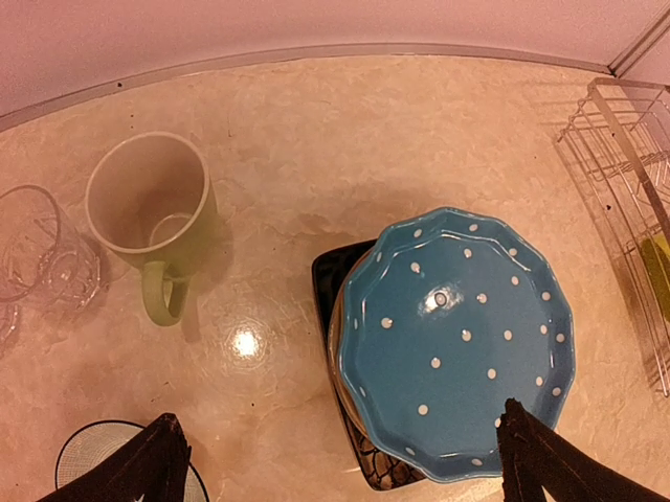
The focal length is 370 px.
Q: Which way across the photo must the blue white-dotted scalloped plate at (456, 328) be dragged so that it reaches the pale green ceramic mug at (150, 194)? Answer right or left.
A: left
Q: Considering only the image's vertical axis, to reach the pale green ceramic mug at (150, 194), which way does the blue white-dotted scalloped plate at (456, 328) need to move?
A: up
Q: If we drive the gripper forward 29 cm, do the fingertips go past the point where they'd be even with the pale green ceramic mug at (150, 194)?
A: Yep.
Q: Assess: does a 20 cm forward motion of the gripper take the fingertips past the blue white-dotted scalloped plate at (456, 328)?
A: Yep.
